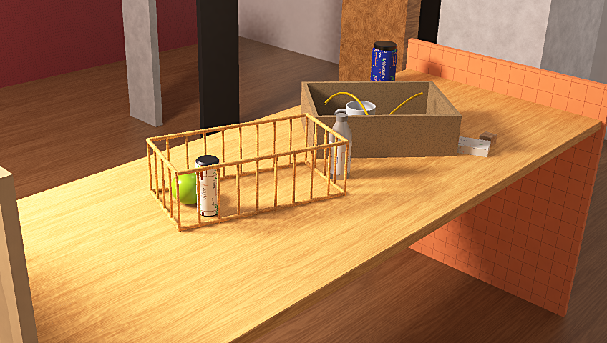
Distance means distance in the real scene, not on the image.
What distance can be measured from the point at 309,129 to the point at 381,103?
0.321 metres

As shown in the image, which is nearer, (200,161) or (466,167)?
(200,161)

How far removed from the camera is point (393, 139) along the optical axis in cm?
199.1

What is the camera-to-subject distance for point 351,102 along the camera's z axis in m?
2.148

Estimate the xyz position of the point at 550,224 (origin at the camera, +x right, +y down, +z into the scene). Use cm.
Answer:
(85.5, 18.4, 255.5)

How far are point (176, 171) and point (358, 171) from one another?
0.555 metres

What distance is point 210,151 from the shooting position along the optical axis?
2.019 metres

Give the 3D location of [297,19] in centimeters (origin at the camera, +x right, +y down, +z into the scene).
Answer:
(-4.6, -114.0, 554.1)

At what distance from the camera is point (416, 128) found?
78.14 inches

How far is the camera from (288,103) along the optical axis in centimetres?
459.5

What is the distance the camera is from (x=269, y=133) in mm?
2145

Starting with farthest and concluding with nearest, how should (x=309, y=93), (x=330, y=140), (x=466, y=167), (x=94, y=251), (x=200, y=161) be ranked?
(x=309, y=93), (x=466, y=167), (x=330, y=140), (x=200, y=161), (x=94, y=251)

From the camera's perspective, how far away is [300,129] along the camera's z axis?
218.2 centimetres

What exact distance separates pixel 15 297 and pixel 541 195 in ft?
6.611

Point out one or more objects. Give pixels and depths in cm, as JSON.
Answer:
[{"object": "block", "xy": [489, 137], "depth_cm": 209.1}, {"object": "box", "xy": [473, 146], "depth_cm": 203.7}]

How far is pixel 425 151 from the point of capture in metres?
2.016

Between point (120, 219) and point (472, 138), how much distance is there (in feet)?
3.299

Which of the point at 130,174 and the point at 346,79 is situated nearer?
the point at 130,174
